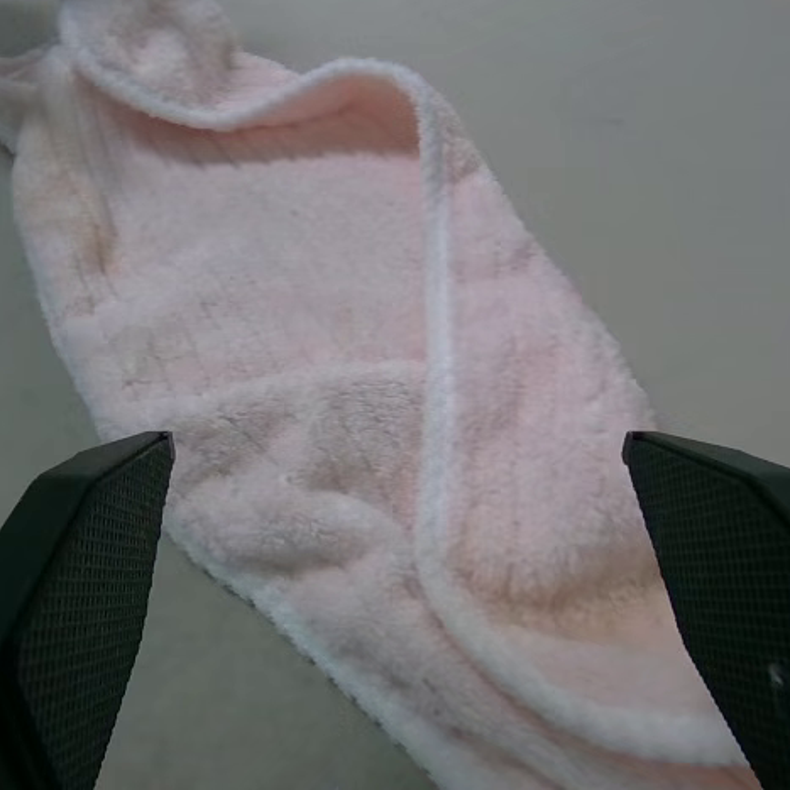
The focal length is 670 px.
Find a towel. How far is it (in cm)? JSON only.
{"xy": [303, 366], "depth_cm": 18.6}
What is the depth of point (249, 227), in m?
0.227
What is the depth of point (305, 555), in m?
0.157
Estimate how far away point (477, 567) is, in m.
0.146
